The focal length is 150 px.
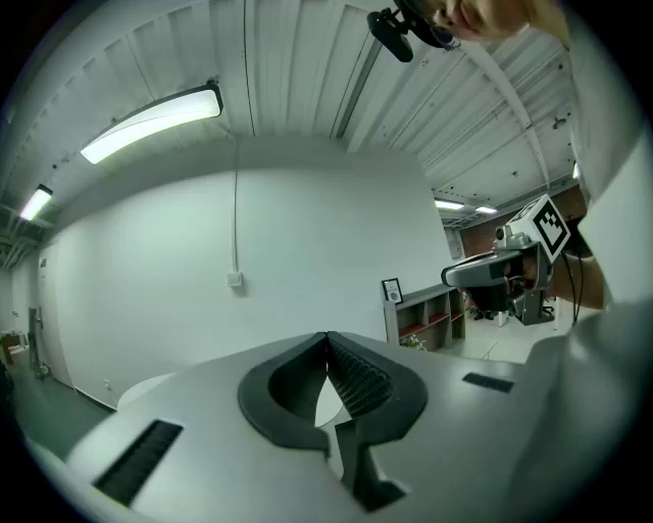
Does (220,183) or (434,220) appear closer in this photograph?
(220,183)

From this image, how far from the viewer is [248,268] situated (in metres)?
0.92

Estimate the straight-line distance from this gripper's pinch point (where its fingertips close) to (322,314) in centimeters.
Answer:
93.4

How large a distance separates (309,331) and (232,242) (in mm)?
776

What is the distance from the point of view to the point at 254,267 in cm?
93.4

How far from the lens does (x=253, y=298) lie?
0.90 metres

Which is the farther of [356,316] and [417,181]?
[417,181]

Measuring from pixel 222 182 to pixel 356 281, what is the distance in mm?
1244

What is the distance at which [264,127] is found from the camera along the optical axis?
40.84 inches

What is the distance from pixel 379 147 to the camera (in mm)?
1411

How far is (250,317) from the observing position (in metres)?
0.88

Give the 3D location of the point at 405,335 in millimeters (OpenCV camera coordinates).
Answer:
(565, 542, 971)

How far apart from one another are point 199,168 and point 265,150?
56.9 centimetres

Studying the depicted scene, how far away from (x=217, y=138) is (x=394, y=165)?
1.73m

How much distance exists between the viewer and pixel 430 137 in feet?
4.26

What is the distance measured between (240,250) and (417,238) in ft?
4.83

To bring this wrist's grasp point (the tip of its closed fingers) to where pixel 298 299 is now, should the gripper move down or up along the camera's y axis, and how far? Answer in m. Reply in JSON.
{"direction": "down", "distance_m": 0.204}

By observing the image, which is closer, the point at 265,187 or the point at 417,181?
the point at 265,187

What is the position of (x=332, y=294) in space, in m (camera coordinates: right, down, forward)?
(0.036, 0.235, 1.029)

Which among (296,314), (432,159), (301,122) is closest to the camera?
(296,314)

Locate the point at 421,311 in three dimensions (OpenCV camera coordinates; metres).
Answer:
(0.757, 0.406, 1.080)

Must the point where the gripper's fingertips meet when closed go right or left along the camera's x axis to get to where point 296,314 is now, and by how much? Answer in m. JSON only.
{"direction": "left", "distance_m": 0.203}

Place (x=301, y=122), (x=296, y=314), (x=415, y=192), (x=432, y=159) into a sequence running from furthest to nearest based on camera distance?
1. (x=432, y=159)
2. (x=415, y=192)
3. (x=301, y=122)
4. (x=296, y=314)

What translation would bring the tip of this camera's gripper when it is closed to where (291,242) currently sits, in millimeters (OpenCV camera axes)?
(-247, -172, 907)

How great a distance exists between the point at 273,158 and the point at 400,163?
51.91 inches

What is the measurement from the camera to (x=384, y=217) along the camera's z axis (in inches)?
48.97

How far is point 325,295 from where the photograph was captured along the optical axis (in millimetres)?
1016
